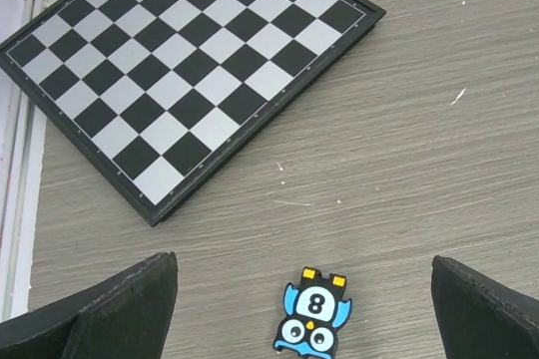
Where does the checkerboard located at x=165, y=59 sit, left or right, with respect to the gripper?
Left
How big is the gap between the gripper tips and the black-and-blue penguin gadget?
19.5 centimetres
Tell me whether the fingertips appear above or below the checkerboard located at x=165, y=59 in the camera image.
Below
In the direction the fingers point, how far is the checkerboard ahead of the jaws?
32.4 centimetres
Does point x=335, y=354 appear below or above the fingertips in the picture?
Below
